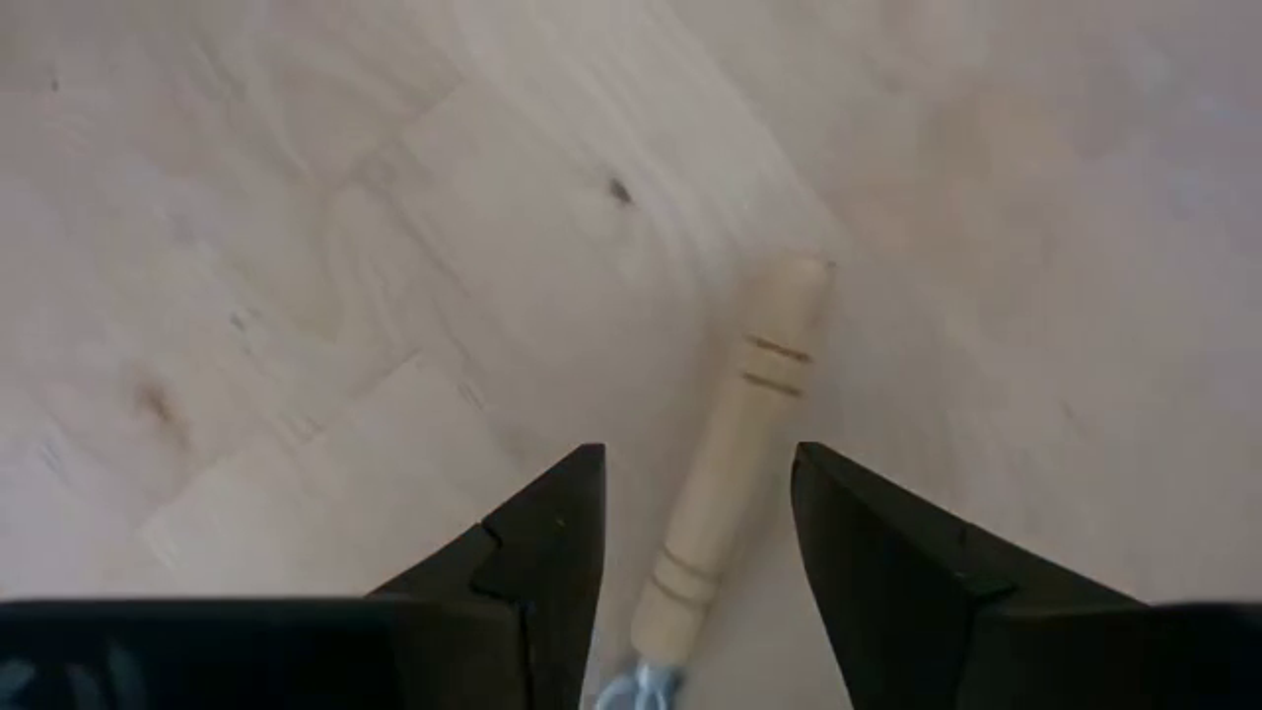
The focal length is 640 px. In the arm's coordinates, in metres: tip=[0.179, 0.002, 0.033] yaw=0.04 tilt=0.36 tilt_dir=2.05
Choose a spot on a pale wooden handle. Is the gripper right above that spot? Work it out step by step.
Pale wooden handle: pixel (770, 363)
Going straight down, the gripper lands at: (704, 431)
Gap right in the image ≈ 0.015 m
Gap up in the image ≈ 0.015 m
Image right, in the arm's axes = (cos(yaw), sin(yaw)) = (cos(0.04), sin(0.04)) = (0.999, 0.040)
Image up, in the arm's axes = (-sin(yaw), cos(yaw)) = (-0.040, 0.999)
Move = gap right × image right + gap up × image up = 0.015 × (0.999, 0.040) + 0.015 × (-0.040, 0.999) = (0.014, 0.016) m
New position = tip + move = (0.179, 0.002) + (0.014, 0.016) = (0.193, 0.018) m
Distance to move = √(0.014² + 0.016²) = 0.021 m
Lined up (within 0.02 m)? 0.021 ≥ 0.02, so no
